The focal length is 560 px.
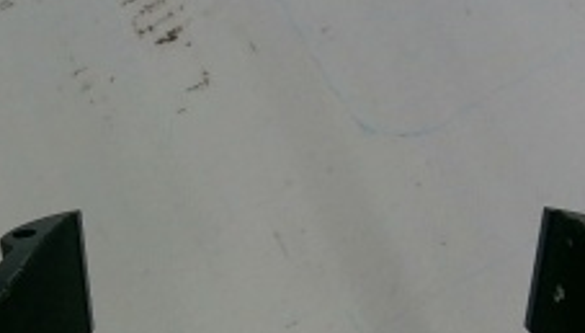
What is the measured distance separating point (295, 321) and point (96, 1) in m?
0.211

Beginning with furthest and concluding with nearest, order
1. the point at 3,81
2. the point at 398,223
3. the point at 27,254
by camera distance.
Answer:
the point at 3,81
the point at 398,223
the point at 27,254

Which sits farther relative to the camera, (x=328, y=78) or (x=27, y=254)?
(x=328, y=78)

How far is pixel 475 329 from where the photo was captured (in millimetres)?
270

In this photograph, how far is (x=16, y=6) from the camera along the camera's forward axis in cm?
32.2

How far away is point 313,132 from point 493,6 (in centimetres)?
11.5

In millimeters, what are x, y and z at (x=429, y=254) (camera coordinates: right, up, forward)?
(67, -43, 279)

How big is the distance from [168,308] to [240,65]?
13.4 cm

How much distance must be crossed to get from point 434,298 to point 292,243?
7.4cm

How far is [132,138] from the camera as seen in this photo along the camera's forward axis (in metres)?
0.301

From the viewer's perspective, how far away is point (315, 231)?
0.285 m

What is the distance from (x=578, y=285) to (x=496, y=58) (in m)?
0.228

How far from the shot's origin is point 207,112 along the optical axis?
0.302 meters

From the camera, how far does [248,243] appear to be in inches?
11.21

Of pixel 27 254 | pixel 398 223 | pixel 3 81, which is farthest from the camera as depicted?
pixel 3 81

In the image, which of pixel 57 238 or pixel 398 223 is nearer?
pixel 57 238

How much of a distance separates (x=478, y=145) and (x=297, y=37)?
0.109 m

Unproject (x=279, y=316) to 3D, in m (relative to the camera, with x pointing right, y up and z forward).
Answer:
(-0.007, -0.075, 0.276)

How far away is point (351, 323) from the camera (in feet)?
0.897

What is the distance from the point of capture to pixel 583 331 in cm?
9.0

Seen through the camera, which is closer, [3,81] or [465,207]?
[465,207]

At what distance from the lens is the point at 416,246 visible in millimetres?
281

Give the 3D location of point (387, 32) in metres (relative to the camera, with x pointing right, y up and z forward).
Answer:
(0.050, 0.070, 0.307)
